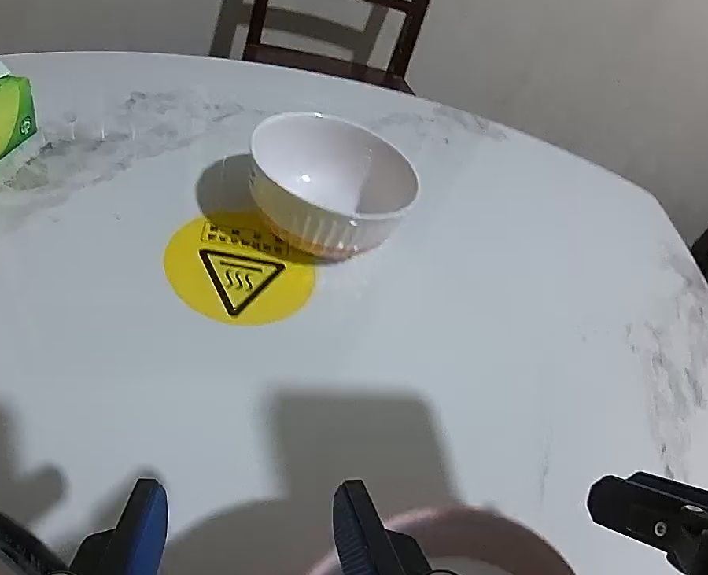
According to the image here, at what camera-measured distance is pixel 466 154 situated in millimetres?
521

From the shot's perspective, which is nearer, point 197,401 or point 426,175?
point 197,401

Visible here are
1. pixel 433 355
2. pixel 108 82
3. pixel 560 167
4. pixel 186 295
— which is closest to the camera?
pixel 186 295

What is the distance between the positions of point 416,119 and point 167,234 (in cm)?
34.4

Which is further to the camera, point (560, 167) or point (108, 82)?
point (560, 167)

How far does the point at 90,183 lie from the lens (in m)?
0.316

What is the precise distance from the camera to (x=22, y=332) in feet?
0.739

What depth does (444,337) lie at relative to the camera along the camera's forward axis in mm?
327

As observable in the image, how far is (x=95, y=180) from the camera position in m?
0.320

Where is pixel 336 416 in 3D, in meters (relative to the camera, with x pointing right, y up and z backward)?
(-0.009, -0.071, -0.261)

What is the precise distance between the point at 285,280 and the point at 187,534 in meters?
0.171

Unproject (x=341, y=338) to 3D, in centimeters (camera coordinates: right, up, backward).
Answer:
(-0.8, -3.1, -29.6)

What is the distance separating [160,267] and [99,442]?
12.1cm

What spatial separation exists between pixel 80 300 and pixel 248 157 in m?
0.192

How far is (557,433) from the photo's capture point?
0.311 meters

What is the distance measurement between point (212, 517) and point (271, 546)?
0.105 ft

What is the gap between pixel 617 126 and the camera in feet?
4.478

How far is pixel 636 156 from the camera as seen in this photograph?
146.9cm

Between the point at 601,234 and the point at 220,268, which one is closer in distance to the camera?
the point at 220,268

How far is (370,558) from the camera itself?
0.081 metres

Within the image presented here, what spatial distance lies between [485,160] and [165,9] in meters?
0.807

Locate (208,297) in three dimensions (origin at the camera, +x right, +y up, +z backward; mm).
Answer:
(-87, -5, -283)

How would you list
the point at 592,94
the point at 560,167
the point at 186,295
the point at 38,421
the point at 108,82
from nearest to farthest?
the point at 38,421, the point at 186,295, the point at 108,82, the point at 560,167, the point at 592,94
